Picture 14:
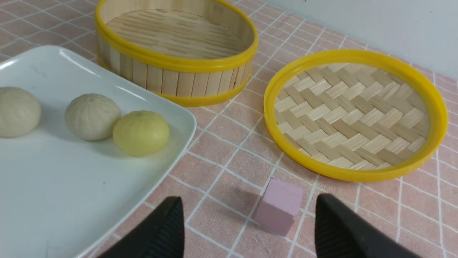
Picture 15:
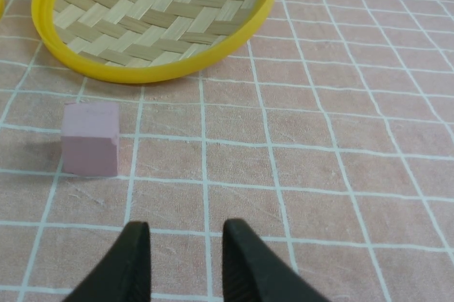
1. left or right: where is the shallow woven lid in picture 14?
right
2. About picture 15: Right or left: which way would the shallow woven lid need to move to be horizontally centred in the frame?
right
